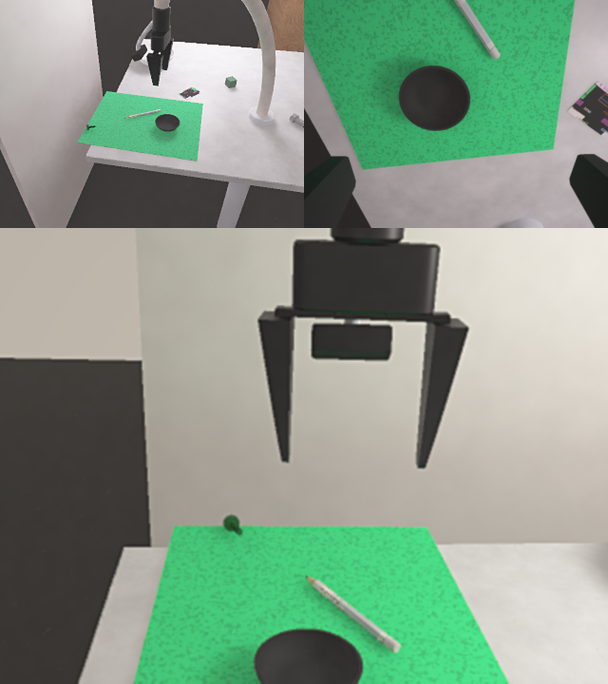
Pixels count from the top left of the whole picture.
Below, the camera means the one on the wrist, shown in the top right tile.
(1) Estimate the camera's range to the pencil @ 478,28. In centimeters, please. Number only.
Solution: 22.1
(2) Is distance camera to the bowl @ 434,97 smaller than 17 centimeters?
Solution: No
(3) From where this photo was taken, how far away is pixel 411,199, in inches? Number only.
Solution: 14.3
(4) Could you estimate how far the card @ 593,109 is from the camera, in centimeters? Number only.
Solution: 28.4
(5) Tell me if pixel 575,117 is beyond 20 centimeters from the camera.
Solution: Yes
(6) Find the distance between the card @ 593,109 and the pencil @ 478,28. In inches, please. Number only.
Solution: 8.0
